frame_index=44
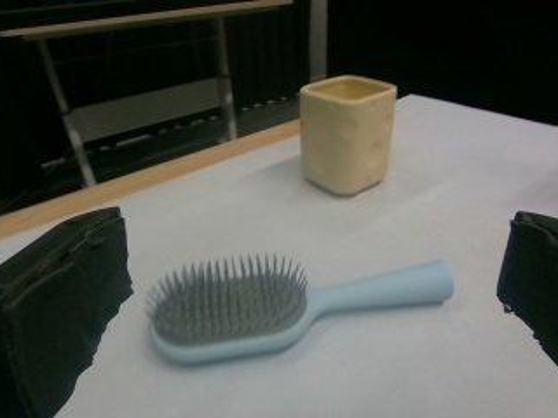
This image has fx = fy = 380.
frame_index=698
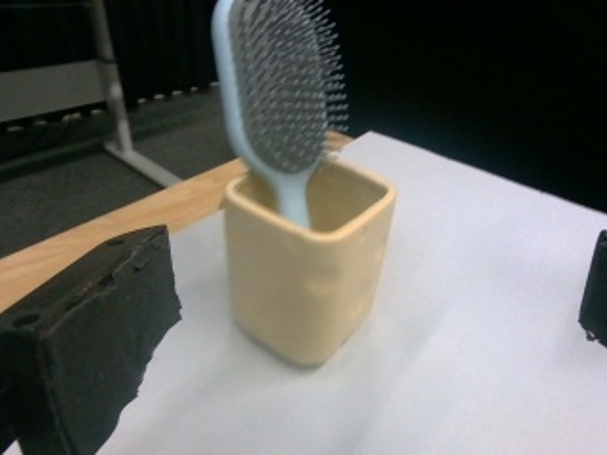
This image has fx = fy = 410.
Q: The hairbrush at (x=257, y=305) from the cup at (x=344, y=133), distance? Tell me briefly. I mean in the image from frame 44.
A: ~8.1 inches
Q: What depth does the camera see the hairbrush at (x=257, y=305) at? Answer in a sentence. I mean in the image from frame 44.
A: Its depth is about 10.4 inches.
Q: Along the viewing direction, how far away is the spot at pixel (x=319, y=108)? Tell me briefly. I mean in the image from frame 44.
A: Estimated at 15.5 inches.
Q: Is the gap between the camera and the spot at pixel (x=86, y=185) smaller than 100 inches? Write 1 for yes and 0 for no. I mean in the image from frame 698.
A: 1
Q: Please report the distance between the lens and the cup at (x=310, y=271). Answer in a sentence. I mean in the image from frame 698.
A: It's 8.5 inches away.
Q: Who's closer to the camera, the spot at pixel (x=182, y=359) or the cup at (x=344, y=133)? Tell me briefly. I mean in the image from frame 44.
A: Looks like the spot at pixel (x=182, y=359).
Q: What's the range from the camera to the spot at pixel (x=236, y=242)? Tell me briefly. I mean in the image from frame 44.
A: Estimated at 14.6 inches.
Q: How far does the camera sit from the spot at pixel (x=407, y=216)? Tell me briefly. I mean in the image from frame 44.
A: 15.6 inches from the camera.
